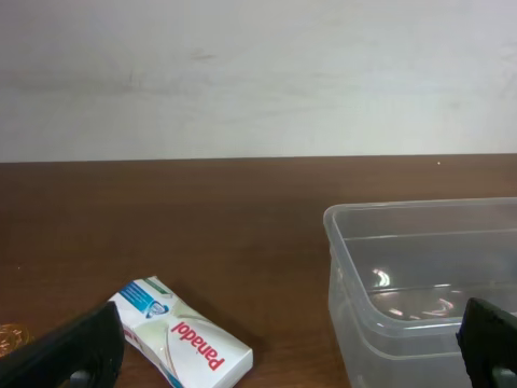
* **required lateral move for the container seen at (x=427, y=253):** Right
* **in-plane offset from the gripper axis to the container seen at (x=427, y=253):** Right 0.124 m and down 0.121 m
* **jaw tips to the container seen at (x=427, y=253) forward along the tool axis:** 0.199 m
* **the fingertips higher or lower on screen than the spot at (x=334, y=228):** Lower
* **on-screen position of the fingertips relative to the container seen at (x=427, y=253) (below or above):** Below
